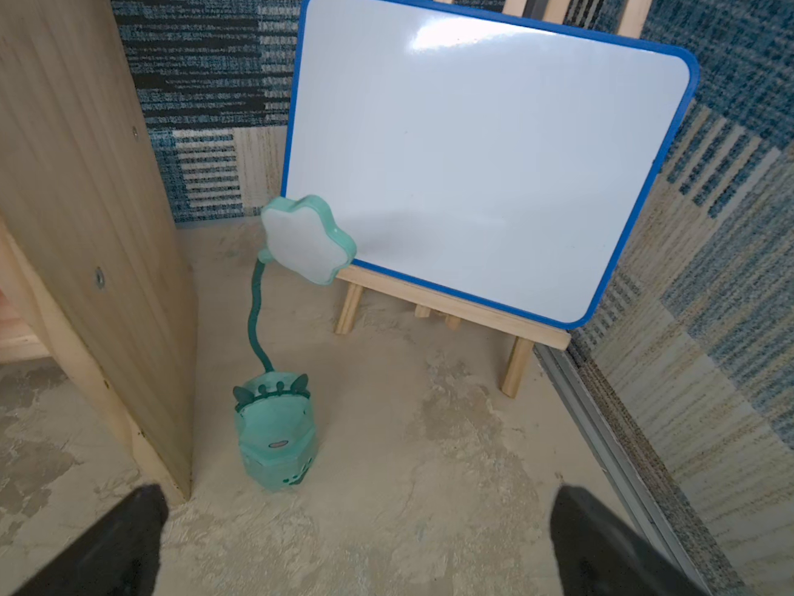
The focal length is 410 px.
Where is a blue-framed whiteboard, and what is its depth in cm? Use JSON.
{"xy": [475, 152], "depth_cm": 33.6}
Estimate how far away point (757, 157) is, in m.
0.292
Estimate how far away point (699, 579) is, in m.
0.343
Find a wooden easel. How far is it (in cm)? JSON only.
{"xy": [450, 303], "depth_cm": 38.2}
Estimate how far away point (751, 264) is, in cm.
30.4
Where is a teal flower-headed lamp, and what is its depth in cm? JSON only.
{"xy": [278, 442], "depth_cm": 29.0}
